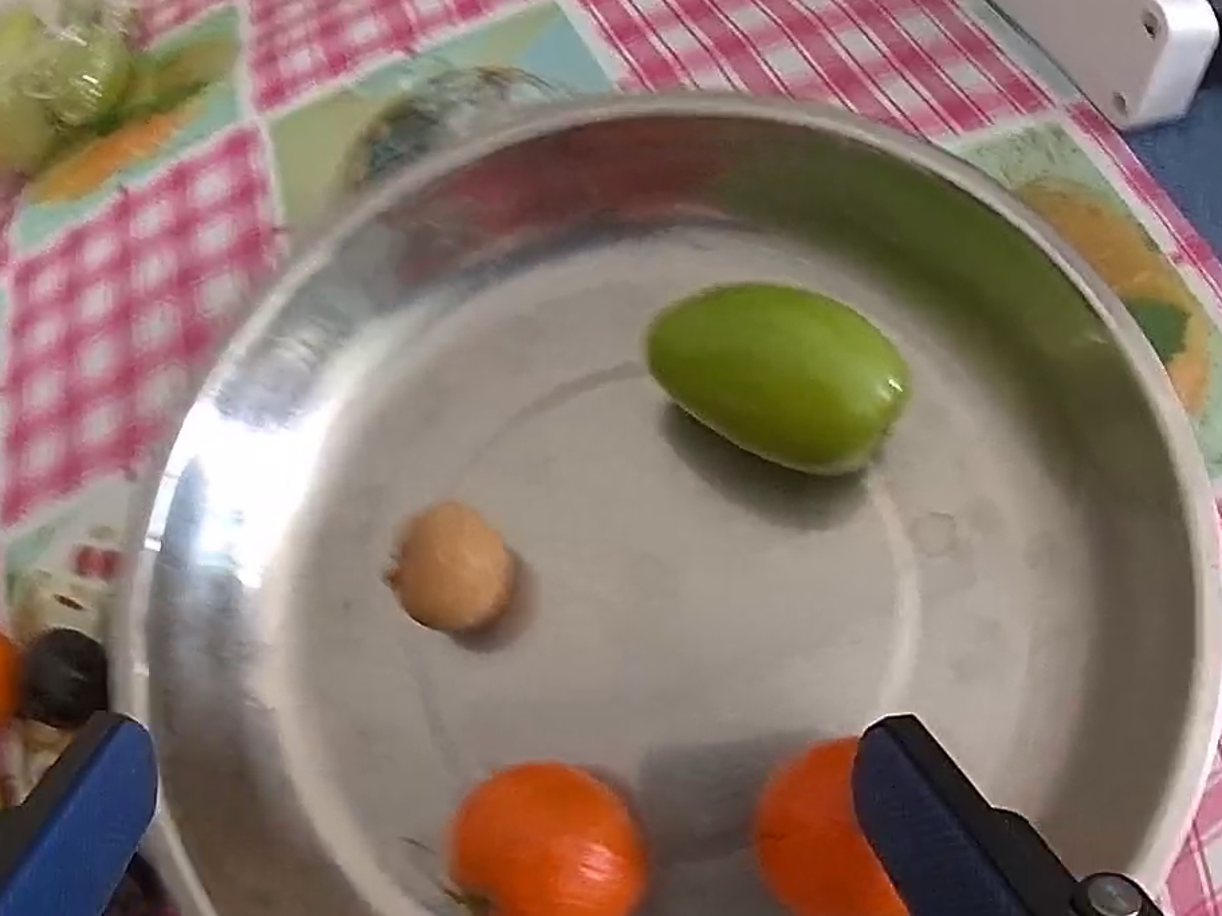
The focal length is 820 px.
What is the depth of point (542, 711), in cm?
17.4
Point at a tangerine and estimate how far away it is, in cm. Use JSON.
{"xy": [543, 844], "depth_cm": 13.1}
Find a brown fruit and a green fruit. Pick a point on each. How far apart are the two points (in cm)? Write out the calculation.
Brown fruit: at (454, 571), depth ≈ 16.7 cm
Green fruit: at (797, 378), depth ≈ 15.2 cm
Difference across the image ≈ 7.7 cm
Depth difference = 16.7 - 15.2 = 1.5 cm
Distance = √(difference across the image² + depth difference²) = √(7.7² + 1.5²) = 7.8 cm
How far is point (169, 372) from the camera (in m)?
0.24
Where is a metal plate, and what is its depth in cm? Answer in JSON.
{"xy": [1021, 578], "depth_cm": 15.2}
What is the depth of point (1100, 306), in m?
0.14
